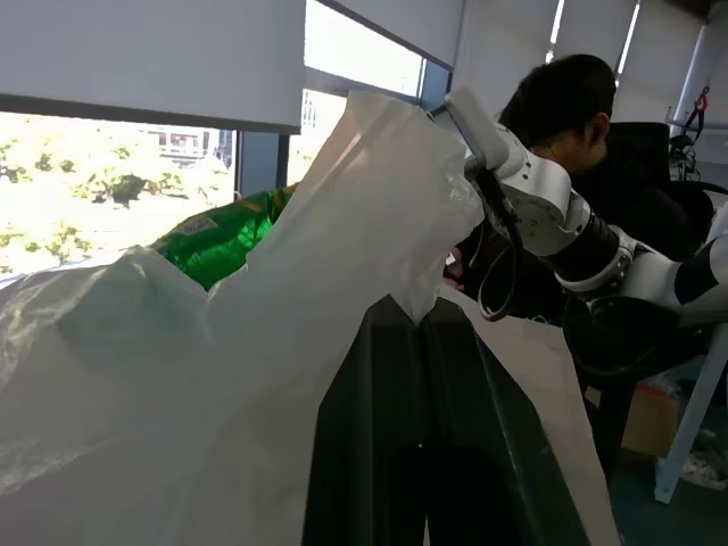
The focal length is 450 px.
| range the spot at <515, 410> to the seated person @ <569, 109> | 938mm. |
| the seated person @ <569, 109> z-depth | 853mm. |
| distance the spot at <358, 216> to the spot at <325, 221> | 10mm. |
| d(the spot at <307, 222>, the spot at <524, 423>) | 82mm. |
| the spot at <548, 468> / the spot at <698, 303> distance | 359mm. |
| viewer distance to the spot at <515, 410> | 63mm. |
